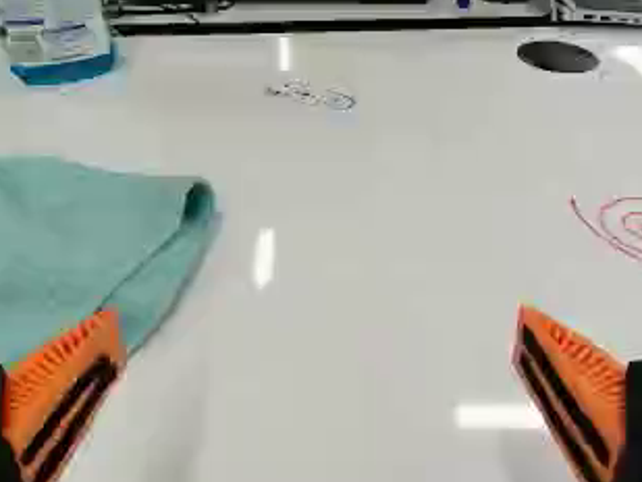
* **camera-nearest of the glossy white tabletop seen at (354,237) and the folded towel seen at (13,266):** the folded towel
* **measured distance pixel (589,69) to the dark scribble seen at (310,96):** 316 millimetres
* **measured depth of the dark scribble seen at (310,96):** 495 millimetres
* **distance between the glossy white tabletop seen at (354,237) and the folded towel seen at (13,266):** 206 millimetres
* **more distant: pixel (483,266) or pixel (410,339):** pixel (483,266)
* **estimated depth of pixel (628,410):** 122 millimetres
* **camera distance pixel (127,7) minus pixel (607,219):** 304 millimetres
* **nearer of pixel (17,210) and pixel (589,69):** pixel (17,210)
